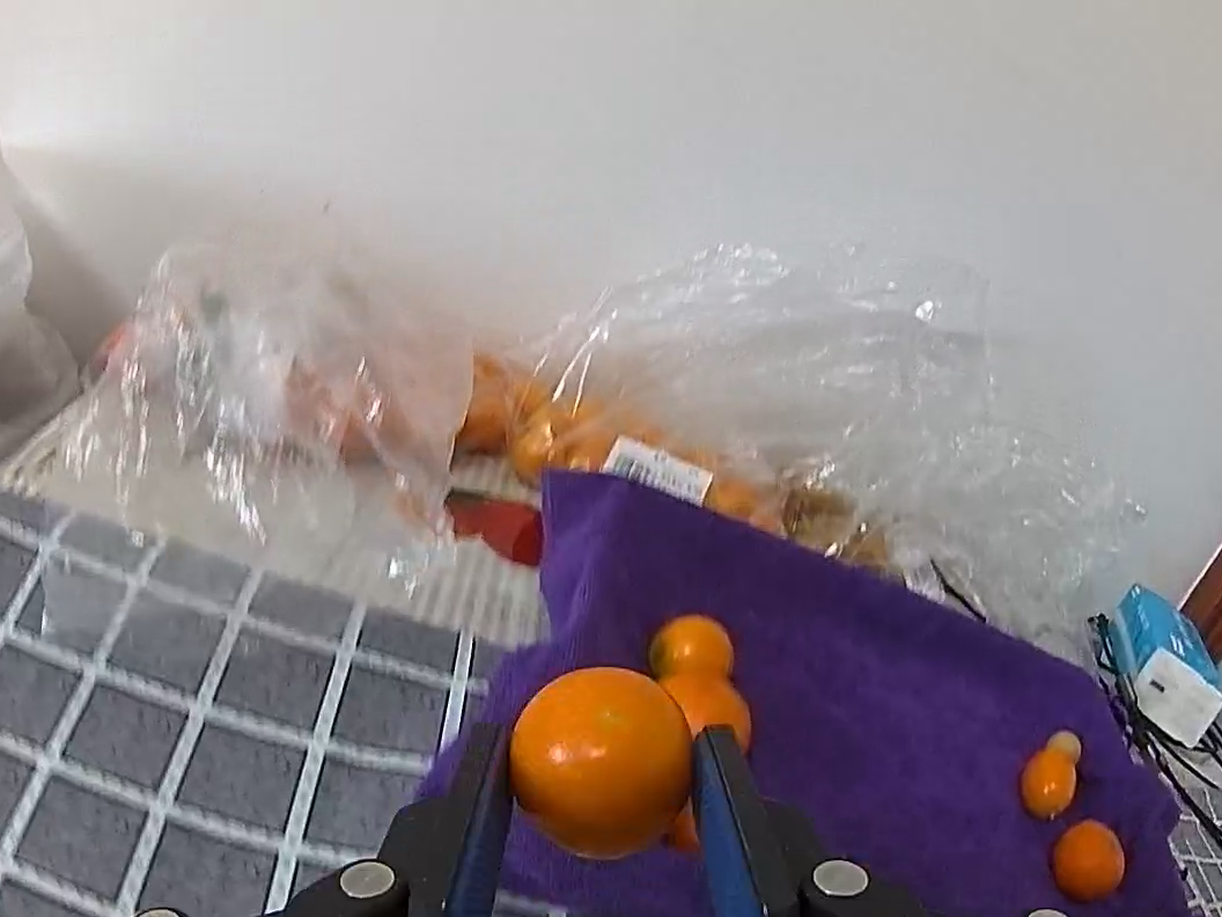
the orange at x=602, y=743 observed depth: 4 in
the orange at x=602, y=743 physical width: 1 in
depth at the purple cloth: 13 in
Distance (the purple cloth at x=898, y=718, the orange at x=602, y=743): 11 in
